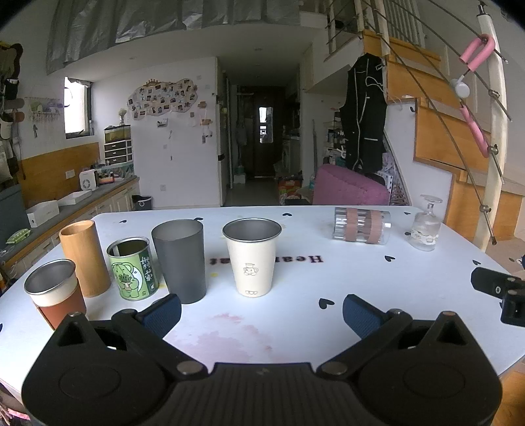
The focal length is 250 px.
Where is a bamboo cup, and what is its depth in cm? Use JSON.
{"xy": [79, 238], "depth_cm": 28.9}
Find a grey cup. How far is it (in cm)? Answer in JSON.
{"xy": [177, 240], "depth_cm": 28.4}
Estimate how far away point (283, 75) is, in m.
3.063
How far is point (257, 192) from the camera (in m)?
3.578
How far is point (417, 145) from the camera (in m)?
0.712
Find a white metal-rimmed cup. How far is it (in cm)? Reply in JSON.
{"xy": [254, 268], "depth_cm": 32.2}
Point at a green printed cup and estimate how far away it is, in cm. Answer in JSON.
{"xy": [130, 256], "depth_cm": 30.5}
